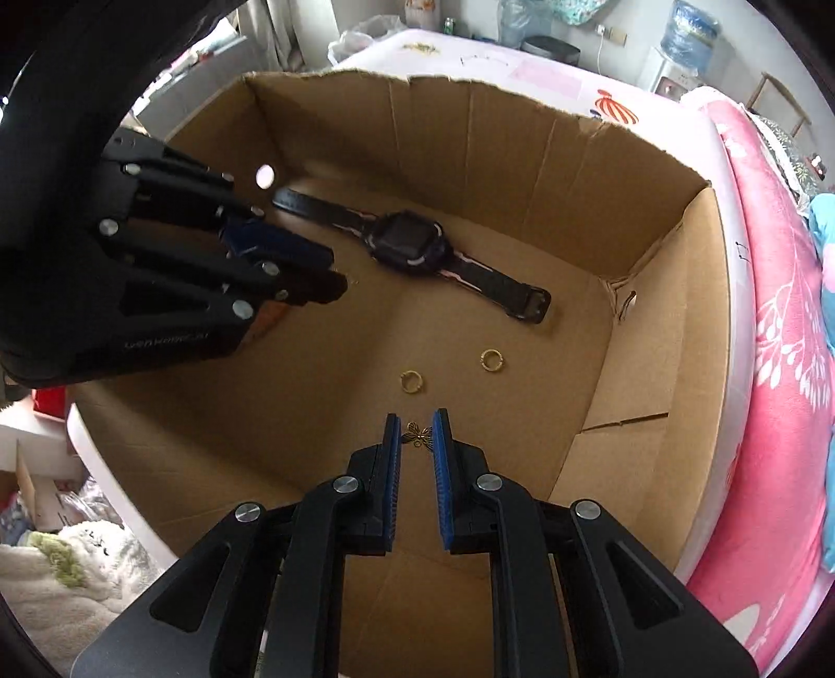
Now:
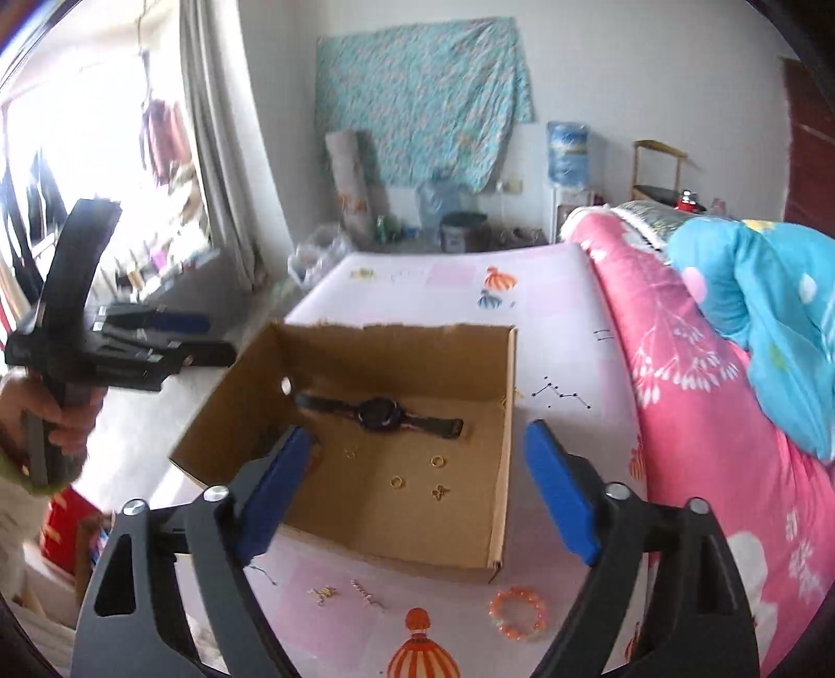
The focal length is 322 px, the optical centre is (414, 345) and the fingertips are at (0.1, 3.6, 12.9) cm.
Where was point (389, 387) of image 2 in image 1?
[433, 201]
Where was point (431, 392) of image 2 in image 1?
[508, 228]
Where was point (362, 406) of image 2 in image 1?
[381, 221]
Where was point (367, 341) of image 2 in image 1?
[411, 110]
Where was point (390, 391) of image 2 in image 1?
[434, 207]
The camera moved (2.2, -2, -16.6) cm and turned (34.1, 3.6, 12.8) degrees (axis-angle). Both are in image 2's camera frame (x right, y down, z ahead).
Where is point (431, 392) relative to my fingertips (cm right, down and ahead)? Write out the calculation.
In image 1: (508, 228)
Lens distortion: small
With the camera's turn undone = (508, 228) rotated by (-34.1, -3.6, -12.8) degrees = (477, 410)
Shift in x = 477 - 431 = 46 px
Pixels from centre = 477 - 414 = 63 px
Depth = (focal length * move right - pixels from centre * move ahead) / shift = (322 * 2.2 - 63 * (-16.6)) / 46 = (708.4 - (-1045.8)) / 46 = 1754.2 / 46 = 38.1 cm
Right of the camera = (x - centre x) * depth / focal length = (431 - 414) * 38.1 / 322 = 2.0 cm
Down from the camera = (y - centre y) * depth / focal length = (392 - 345) * 38.1 / 322 = 5.6 cm
From the fingertips = (right, down, depth) - fingertips = (2.0, 5.6, 38.1) - (0.1, 3.6, 12.9) = (1.9, 2.0, 25.2) cm
Would the fingertips close on that exact spot? no
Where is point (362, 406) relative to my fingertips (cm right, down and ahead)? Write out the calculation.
In image 1: (381, 221)
Lens distortion: too large to triangulate
Depth by eye ≈ 37.3 cm
Right of the camera ≈ -6.1 cm
Down from the camera ≈ 7.2 cm
From the fingertips = (right, down, depth) - fingertips = (-6.1, 7.2, 37.3) - (0.1, 3.6, 12.9) = (-6.2, 3.6, 24.4) cm
Would the fingertips close on that exact spot? no
